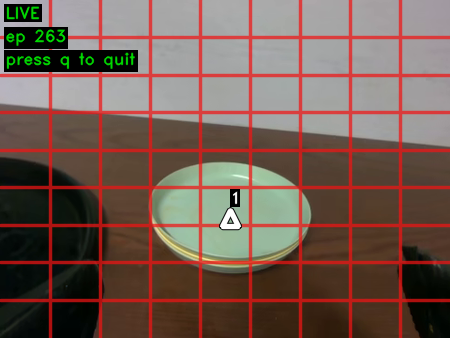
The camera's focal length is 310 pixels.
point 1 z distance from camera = 14.3 inches
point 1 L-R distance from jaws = left: 0.7 inches
